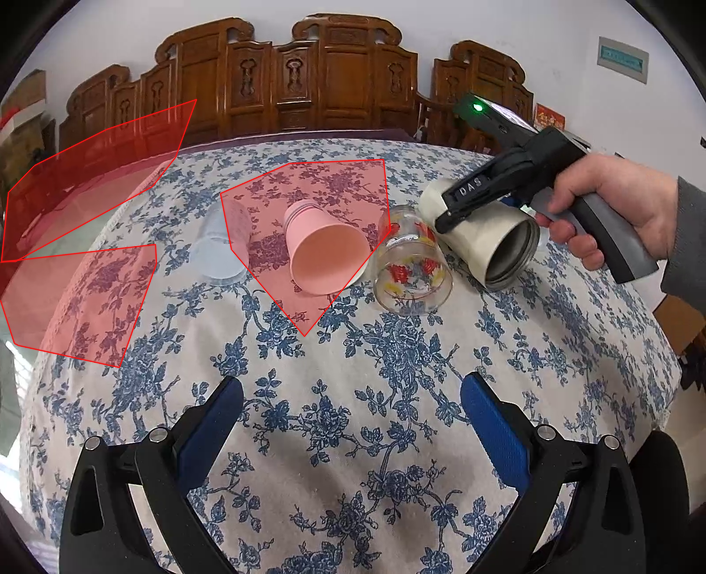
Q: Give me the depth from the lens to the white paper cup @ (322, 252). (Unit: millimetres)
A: Approximately 221 mm.
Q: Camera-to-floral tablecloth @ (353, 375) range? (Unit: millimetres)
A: Approximately 194 mm.
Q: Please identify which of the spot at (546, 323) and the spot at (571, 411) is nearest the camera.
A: The spot at (571, 411).
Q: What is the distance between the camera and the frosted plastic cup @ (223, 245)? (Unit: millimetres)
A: Approximately 227 mm.
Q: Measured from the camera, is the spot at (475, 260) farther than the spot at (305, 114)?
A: Nope.
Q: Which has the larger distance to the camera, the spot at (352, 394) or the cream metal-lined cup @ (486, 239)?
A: The cream metal-lined cup @ (486, 239).
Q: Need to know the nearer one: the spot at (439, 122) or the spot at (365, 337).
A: The spot at (365, 337).
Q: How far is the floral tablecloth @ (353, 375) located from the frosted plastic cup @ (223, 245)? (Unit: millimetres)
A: Approximately 163 mm.
